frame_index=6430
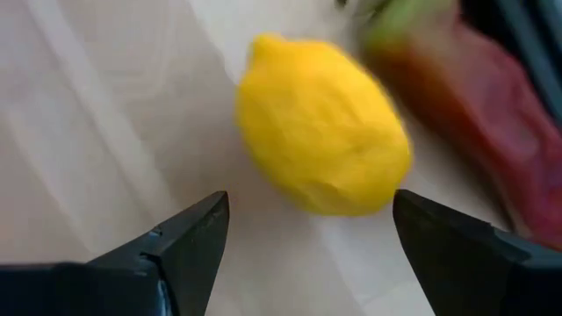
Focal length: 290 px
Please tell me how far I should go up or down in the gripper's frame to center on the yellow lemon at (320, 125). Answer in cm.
3.6 cm up in the wrist view.
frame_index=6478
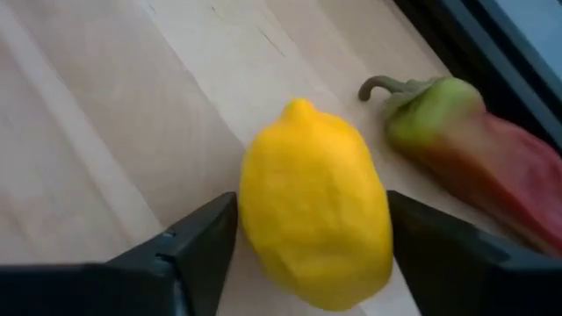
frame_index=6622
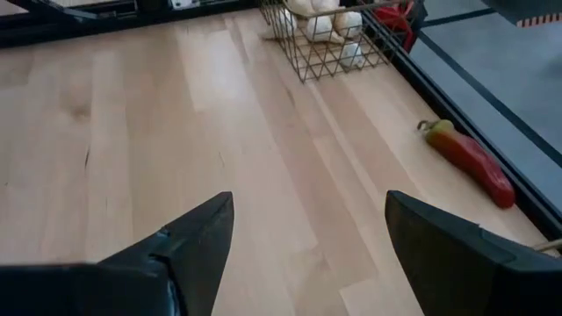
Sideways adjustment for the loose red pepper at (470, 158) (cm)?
I'd say 21.7 cm right.
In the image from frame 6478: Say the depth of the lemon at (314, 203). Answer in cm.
The depth is 8.5 cm.
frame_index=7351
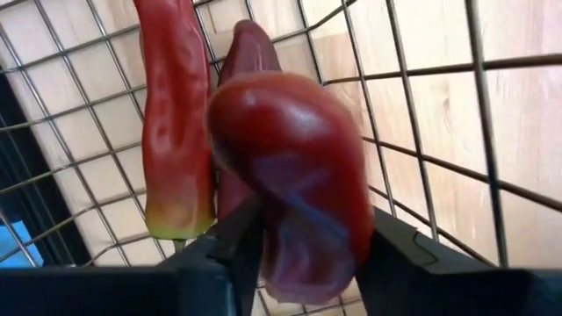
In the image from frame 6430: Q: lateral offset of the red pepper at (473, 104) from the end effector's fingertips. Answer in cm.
Estimate: 5.2 cm right.
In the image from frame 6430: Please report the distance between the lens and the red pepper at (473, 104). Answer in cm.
It's 9.1 cm away.
